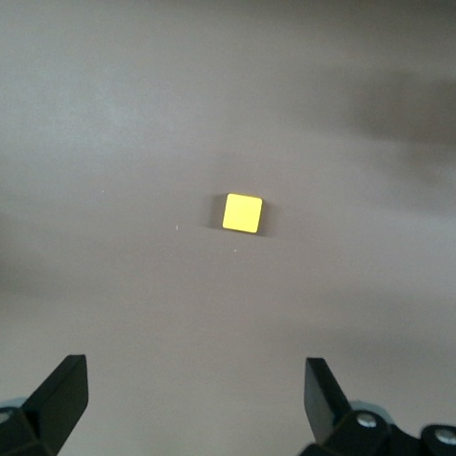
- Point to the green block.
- green block not found
